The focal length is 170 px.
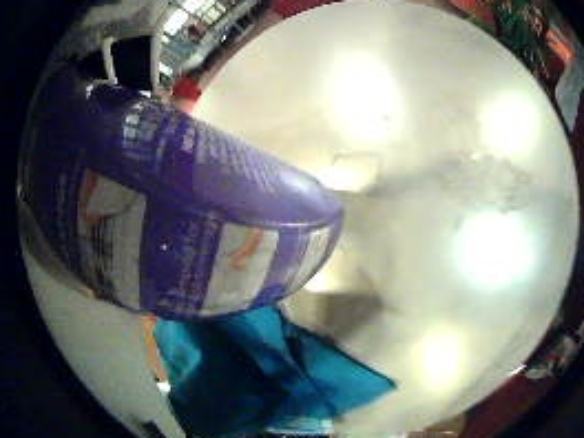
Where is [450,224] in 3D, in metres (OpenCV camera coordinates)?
(0.133, 0.011, 0.103)

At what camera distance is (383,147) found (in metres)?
0.137

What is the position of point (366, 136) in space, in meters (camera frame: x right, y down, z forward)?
(0.076, -0.086, 0.147)

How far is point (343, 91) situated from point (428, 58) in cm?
12.4

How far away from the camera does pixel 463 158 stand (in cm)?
9.2

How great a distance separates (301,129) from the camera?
0.195 metres

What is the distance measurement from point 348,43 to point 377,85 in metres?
0.119

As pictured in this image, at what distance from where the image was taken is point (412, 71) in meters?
0.110

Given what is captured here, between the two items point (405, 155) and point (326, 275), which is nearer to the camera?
point (405, 155)

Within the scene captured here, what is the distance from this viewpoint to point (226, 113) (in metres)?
0.317

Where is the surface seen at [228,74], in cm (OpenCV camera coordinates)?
(-20.9, -41.1, 36.5)

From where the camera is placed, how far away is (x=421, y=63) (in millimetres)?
101

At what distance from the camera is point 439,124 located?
102mm

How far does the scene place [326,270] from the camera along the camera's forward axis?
0.171 meters

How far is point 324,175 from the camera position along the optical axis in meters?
0.175

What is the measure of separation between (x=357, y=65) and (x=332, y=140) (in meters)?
0.122

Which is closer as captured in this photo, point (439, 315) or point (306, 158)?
point (439, 315)

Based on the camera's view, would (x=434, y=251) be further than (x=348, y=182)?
No

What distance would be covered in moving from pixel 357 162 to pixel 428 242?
10.3cm

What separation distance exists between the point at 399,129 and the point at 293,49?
0.285m

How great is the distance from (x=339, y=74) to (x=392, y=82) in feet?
0.257
